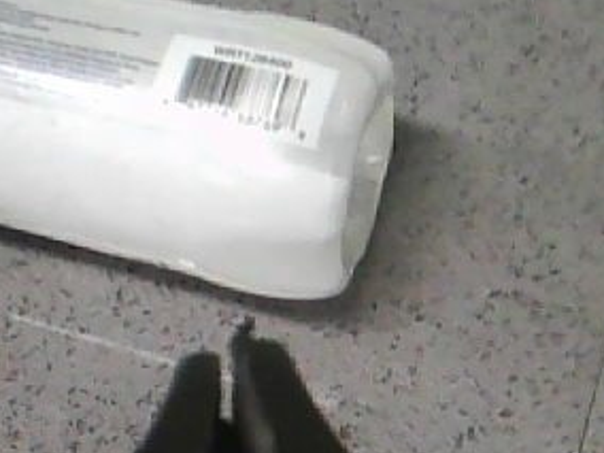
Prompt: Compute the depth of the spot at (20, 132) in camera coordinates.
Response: 266 millimetres

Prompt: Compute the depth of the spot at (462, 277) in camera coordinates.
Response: 311 millimetres

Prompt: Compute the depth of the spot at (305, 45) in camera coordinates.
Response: 263 millimetres

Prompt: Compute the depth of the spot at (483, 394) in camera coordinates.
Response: 293 millimetres

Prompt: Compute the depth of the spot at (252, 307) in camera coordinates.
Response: 309 millimetres

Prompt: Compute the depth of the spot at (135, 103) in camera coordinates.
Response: 258 millimetres

